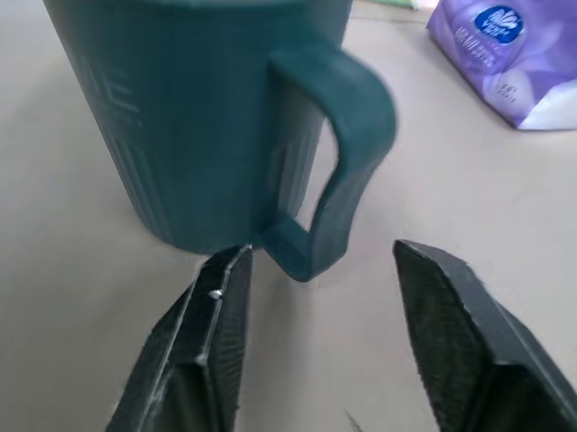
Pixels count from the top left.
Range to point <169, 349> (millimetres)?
Point <169, 349> sits about 61 mm away.
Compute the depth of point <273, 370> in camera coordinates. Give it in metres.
0.105 m, roughly.
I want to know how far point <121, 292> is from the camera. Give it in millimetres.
115 mm, roughly.
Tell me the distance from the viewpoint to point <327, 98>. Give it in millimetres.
Maybe 71 mm.
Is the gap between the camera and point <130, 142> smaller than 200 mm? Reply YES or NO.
YES
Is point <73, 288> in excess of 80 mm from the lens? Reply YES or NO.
YES
